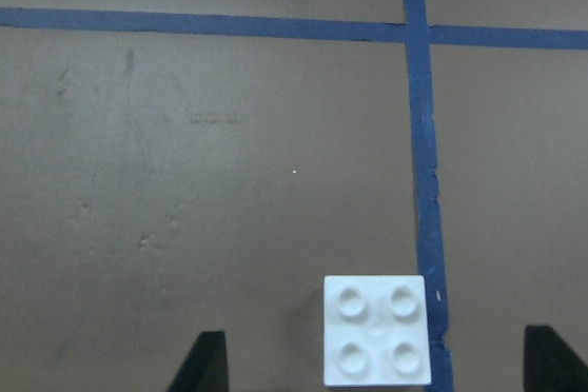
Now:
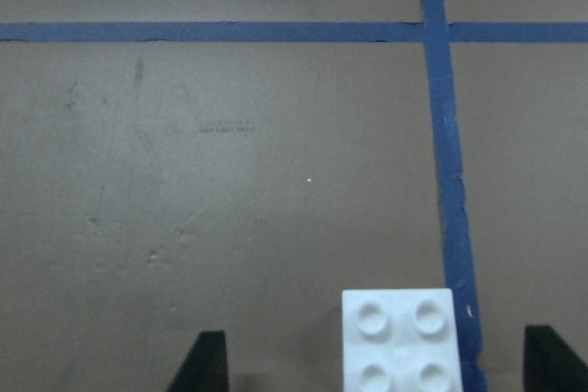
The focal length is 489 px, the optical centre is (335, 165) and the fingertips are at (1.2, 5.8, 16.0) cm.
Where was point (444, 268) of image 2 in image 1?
[417, 256]
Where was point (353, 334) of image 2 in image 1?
[334, 316]
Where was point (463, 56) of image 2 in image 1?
[441, 58]
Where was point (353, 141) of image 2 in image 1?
[336, 136]
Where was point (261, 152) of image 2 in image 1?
[249, 144]
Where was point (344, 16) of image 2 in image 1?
[330, 14]
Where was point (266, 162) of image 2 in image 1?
[253, 154]
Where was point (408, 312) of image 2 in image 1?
[384, 296]
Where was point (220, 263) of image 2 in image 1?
[209, 249]
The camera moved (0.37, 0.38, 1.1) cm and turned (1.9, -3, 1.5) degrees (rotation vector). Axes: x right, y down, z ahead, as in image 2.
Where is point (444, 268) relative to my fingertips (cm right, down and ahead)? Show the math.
Match in image 1: (417, 256)
Lens distortion: small
Corrected for the turn = (417, 256) rotated by (-1.9, 3, -1.5) degrees = (447, 271)
Parallax in x = 447 − 444 = 3 px, too small to triangulate
Estimated depth ≈ 16.6 cm
Right of the camera = (x − centre x) × depth ÷ focal length = (444 − 335) × 16.6 ÷ 489 = 3.7 cm
Down from the camera = (y − centre y) × depth ÷ focal length = (268 − 165) × 16.6 ÷ 489 = 3.5 cm
Offset = (right, down, depth) − fingertips = (3.7, 3.5, 16.6) − (1.2, 5.8, 16.0) = (2.5, -2.3, 0.6) cm
Between the fingers? no
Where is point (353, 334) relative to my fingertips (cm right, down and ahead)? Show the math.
Match in image 1: (334, 316)
Lens distortion: small
Corrected for the turn = (334, 316) rotated by (-1.9, 3, -1.5) degrees = (364, 334)
Parallax in x = 364 − 353 = 11 px
Pixels from centre = 364 − 335 = 29 px
Depth = (focal length × move right − pixels from centre × move ahead) ÷ parallax = (489 × 0.37 − 29 × 1.1) ÷ 11 = (180.93 − 31.9) ÷ 11 = 149.03 ÷ 11 = 13.5 cm
Right of the camera = (x − centre x) × depth ÷ focal length = (353 − 335) × 13.5 ÷ 489 = 0.5 cm
Down from the camera = (y − centre y) × depth ÷ focal length = (334 − 165) × 13.5 ÷ 489 = 4.7 cm
Offset = (right, down, depth) − fingertips = (0.5, 4.7, 13.5) − (1.2, 5.8, 16.0) = (-0.7, -1.1, -2.5) cm
Between the fingers? maybe
